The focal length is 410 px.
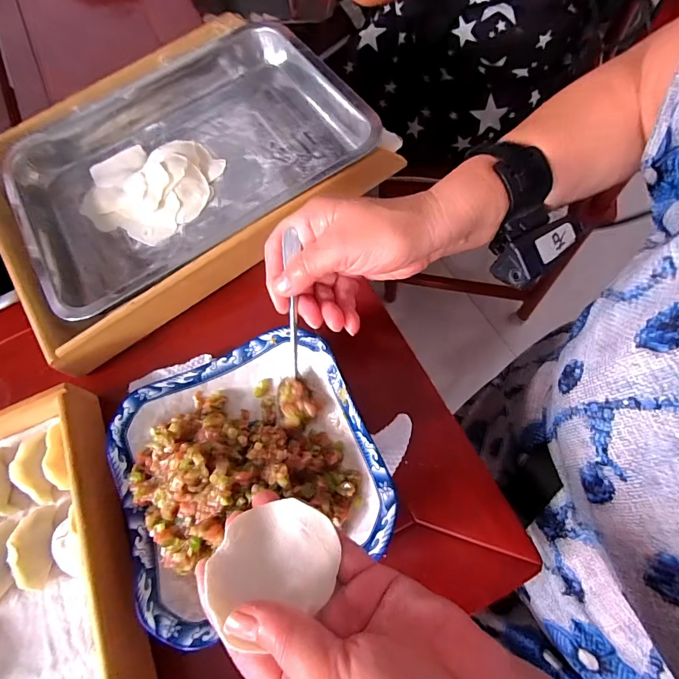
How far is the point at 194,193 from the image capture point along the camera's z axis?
43.3 cm

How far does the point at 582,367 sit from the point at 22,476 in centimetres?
40.0

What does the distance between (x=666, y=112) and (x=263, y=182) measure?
1.097 ft

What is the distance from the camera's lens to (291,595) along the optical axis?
202 mm

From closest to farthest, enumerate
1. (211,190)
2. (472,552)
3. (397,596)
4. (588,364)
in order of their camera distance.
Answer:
(397,596) < (588,364) < (472,552) < (211,190)

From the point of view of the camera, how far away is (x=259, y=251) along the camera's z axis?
38.5 centimetres

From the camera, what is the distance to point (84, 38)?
0.650m

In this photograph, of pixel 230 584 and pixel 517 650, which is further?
pixel 517 650

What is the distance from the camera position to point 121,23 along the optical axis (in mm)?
644

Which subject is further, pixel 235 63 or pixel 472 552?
pixel 235 63

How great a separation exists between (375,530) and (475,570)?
8.1cm

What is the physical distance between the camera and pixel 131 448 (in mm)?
310

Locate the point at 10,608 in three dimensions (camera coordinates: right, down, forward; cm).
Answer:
(-24.3, 19.9, 30.0)

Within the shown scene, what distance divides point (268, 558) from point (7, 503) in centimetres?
25.3

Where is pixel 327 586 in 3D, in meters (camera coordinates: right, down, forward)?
(-0.006, 0.126, 0.205)

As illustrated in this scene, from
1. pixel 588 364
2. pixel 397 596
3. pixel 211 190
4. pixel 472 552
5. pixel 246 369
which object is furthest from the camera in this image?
pixel 211 190

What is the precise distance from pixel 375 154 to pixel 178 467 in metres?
0.315

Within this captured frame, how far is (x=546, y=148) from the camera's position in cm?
28.2

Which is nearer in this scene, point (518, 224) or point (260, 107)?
point (518, 224)

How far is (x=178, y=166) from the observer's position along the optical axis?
1.431 feet

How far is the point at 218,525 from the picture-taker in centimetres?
26.0

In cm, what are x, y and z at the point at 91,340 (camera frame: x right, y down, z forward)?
(-20.8, 0.1, 34.7)

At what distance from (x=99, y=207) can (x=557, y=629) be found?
58.9 cm
